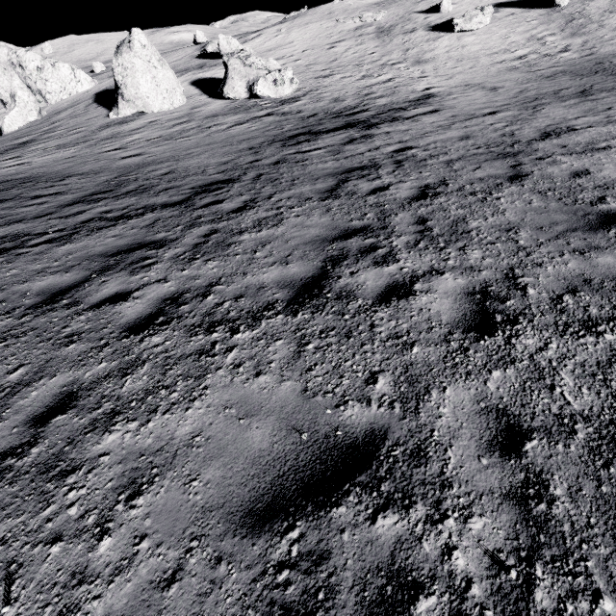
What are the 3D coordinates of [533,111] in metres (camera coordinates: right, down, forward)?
(8.56, -7.47, 11.69)

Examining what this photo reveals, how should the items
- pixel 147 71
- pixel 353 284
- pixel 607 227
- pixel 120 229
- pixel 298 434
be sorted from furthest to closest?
pixel 147 71, pixel 120 229, pixel 607 227, pixel 353 284, pixel 298 434

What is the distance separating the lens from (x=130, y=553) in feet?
6.68

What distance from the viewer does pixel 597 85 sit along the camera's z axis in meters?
14.0

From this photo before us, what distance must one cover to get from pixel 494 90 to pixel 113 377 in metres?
22.0

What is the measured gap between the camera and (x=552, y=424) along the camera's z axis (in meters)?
2.39

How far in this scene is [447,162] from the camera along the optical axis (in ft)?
27.0

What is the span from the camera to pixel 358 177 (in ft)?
26.6

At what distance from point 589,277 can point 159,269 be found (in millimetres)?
6174

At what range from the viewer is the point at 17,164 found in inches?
661

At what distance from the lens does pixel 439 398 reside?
268 cm

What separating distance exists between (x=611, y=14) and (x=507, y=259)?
131 feet

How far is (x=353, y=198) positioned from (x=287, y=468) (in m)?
6.01

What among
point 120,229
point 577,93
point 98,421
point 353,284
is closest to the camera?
point 98,421

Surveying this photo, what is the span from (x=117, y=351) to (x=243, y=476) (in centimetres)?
234

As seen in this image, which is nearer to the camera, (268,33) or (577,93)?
(577,93)

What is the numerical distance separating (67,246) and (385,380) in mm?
7278

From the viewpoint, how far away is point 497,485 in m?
2.11

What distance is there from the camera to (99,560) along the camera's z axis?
2027 mm

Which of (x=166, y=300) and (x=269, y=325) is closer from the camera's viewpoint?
(x=269, y=325)

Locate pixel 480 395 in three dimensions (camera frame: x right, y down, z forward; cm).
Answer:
(150, 75, 267)

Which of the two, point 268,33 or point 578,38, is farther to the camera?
point 268,33

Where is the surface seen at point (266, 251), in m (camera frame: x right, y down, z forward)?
(-0.73, -0.98, 5.34)
